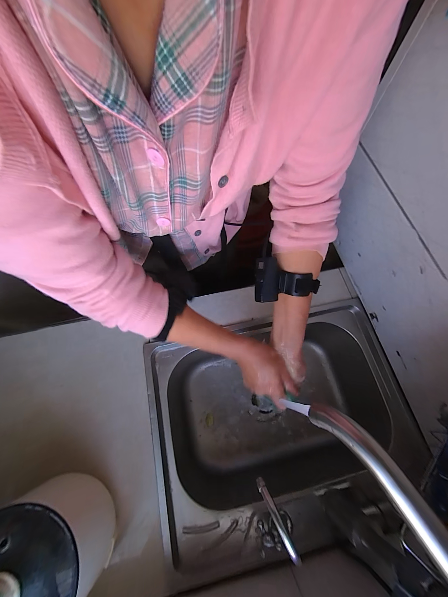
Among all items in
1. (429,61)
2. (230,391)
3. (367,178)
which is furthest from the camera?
(230,391)

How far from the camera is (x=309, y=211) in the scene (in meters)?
0.31

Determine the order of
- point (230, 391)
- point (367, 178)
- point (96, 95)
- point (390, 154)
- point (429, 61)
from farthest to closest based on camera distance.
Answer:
1. point (230, 391)
2. point (367, 178)
3. point (390, 154)
4. point (429, 61)
5. point (96, 95)

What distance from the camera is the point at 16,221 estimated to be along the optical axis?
0.16 m

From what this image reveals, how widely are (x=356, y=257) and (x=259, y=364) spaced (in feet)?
1.19

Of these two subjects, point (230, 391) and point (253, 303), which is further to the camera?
point (230, 391)

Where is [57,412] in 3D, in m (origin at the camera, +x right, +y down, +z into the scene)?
(-0.345, 0.238, 0.474)

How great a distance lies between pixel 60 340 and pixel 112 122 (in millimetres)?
530

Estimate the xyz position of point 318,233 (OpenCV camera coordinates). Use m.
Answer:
(0.133, -0.092, 0.322)

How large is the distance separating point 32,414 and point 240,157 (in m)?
0.62

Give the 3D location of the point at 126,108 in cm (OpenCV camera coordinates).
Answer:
(-5.4, -10.5, 12.6)

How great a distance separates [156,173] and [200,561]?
0.60 meters

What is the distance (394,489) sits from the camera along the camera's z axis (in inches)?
6.91

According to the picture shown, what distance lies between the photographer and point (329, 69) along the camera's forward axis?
17.3cm

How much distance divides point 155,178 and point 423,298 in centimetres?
46.2

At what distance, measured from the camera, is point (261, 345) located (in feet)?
1.25

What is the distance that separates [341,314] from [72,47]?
0.60m

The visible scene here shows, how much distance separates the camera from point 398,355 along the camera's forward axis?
1.537 feet

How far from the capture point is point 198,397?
0.65 meters

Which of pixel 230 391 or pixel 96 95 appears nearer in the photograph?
pixel 96 95

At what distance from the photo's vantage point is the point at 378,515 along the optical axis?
14.00 inches

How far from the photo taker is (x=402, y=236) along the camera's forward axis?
40.8cm
